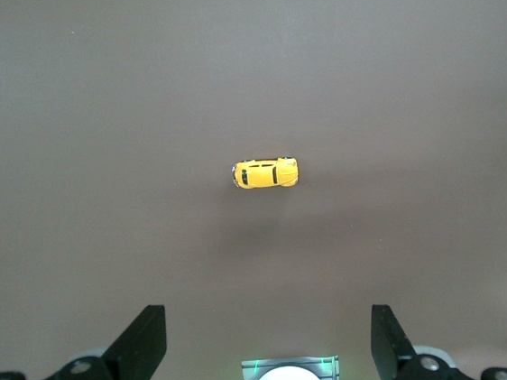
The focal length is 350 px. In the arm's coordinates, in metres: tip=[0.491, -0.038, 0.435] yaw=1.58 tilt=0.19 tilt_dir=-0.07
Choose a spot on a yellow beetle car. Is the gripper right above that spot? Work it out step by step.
Yellow beetle car: pixel (257, 173)
Where the gripper would land: (289, 143)
Gap right in the image ≈ -0.051 m
Gap up in the image ≈ -0.043 m
Image right, in the arm's axes = (cos(yaw), sin(yaw)) = (cos(1.58), sin(1.58)) = (-0.009, 1.000)
Image up, in the arm's axes = (-sin(yaw), cos(yaw)) = (-1.000, -0.009)
Move = gap right * image right + gap up * image up = -0.051 * (-0.009, 1.000) + (-0.043) * (-1.000, -0.009) = (0.043, -0.051) m
Goal = tip + move = (0.491, -0.038) + (0.043, -0.051) = (0.534, -0.089) m
Distance to move = sqrt(0.043^2 + (-0.051)^2) = 0.067 m
Lined up (within 0.02 m)? 0.067 >= 0.02, so no
